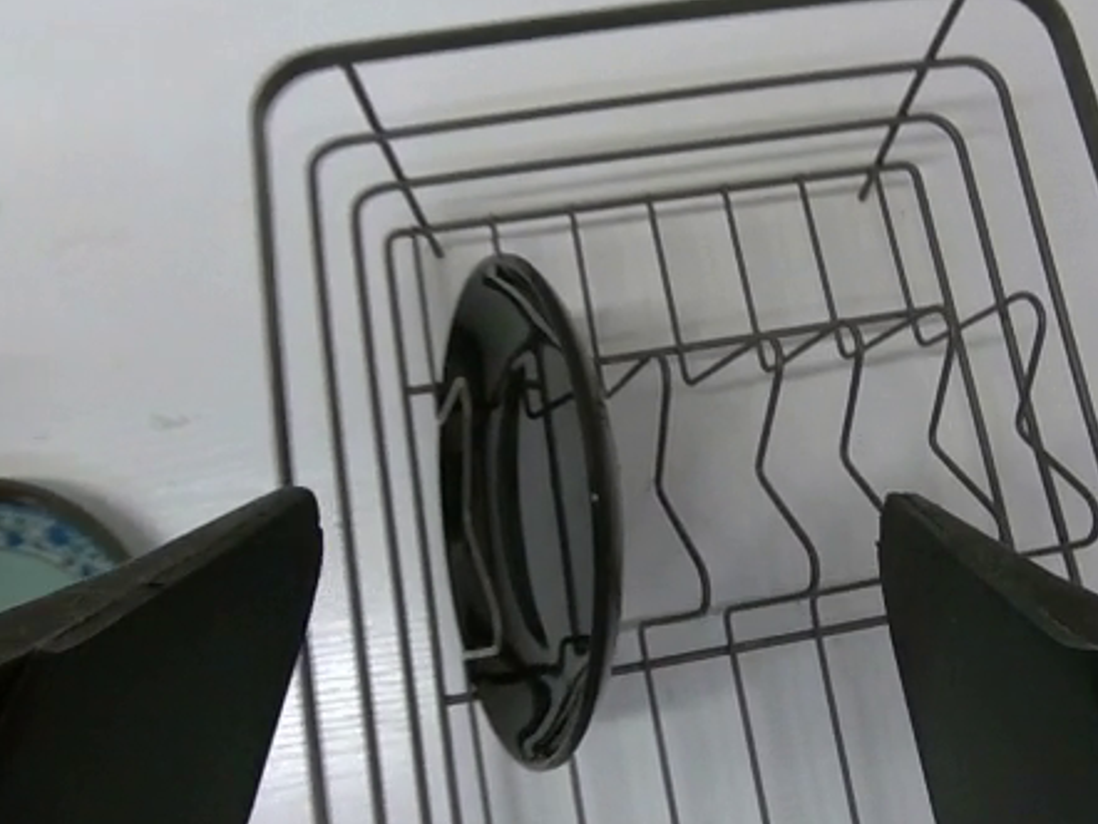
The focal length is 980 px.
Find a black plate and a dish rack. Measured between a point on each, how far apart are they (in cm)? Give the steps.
Black plate: at (530, 510), depth ≈ 26.8 cm
Dish rack: at (828, 222), depth ≈ 39.9 cm
Difference across the image ≈ 14.8 cm
Depth difference = 39.9 - 26.8 = 13.1 cm
Total distance = √(difference across the image² + depth difference²) = √(14.8² + 13.1²) = 19.8 cm
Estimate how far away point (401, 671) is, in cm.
34.9
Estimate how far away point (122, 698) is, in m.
0.094
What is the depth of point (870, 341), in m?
0.373
